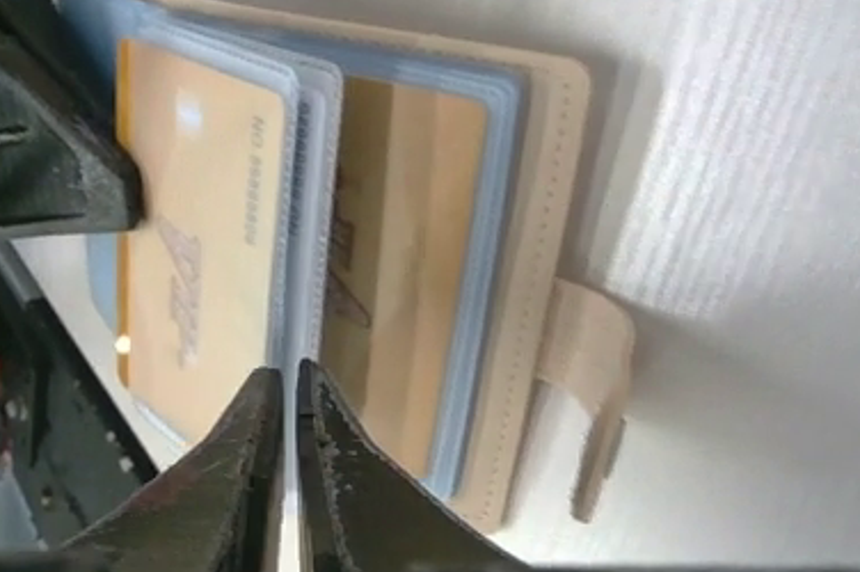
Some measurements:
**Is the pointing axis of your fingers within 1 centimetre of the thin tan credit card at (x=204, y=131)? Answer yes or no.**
No.

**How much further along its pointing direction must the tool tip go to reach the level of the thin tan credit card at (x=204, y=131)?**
5.2 centimetres from the fingertips.

